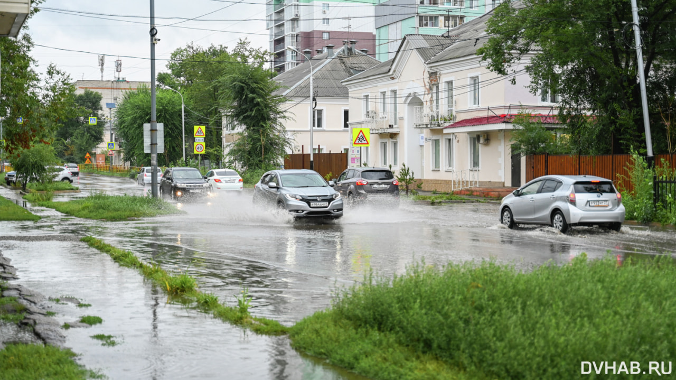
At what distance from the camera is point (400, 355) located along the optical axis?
592cm

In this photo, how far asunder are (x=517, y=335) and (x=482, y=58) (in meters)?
25.5

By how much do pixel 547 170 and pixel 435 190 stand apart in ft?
38.3

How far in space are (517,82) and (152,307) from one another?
111ft

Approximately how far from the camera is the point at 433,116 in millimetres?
44281

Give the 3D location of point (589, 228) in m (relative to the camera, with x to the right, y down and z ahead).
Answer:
(6.86, 1.05, 19.89)

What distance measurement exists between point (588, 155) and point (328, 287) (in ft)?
70.4

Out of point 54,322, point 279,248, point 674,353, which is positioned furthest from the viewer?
point 279,248

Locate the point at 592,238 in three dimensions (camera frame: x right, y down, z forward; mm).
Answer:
(6051, 1144, 17328)

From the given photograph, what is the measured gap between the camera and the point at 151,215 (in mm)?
24922

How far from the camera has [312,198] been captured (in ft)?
70.3

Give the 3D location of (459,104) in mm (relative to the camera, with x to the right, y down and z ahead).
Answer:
(7073, -4940, 42312)

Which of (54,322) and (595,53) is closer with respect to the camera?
(54,322)

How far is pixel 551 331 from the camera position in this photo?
5266 millimetres

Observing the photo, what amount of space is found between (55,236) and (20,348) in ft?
38.8

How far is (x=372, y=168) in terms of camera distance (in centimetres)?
2794

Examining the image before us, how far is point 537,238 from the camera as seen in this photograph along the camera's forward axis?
17500 millimetres

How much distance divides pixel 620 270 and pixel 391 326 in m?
2.55

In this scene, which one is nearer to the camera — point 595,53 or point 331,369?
point 331,369

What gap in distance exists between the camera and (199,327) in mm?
7516

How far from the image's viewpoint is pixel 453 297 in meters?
6.30

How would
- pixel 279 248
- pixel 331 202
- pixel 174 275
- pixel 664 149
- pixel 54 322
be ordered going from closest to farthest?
pixel 54 322
pixel 174 275
pixel 279 248
pixel 331 202
pixel 664 149

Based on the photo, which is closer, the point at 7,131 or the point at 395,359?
the point at 395,359
